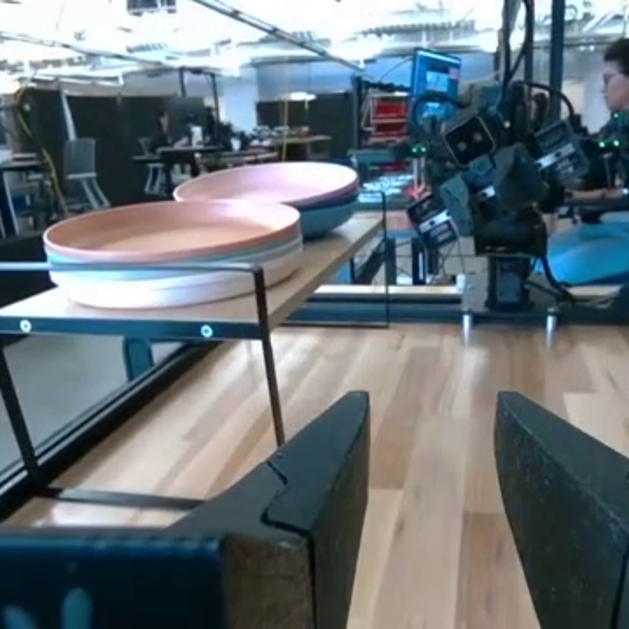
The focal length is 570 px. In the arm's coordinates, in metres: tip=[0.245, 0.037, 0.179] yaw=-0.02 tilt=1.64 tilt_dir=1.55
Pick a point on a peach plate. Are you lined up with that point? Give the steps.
Peach plate: at (165, 229)
Spot straight below the gripper: below the picture
Error right in the picture ~ -0.204 m
Error up in the picture ~ 0.391 m
Picture right, in the arm's axes = (cos(yaw), sin(yaw)) = (cos(-0.02), sin(-0.02)) = (1.000, -0.020)
Picture up, in the arm's axes = (-sin(yaw), cos(yaw)) = (0.020, 1.000)
Move = error right * picture right + error up * picture up = -0.204 * (1.000, -0.020) + 0.391 * (0.020, 1.000) = (-0.196, 0.395) m
Goal = tip + move = (0.245, 0.037) + (-0.196, 0.395) = (0.049, 0.432) m
Distance to move = sqrt((-0.196)**2 + 0.395**2) = 0.441 m
Lined up (within 0.02 m)? 0.441 >= 0.02, so no
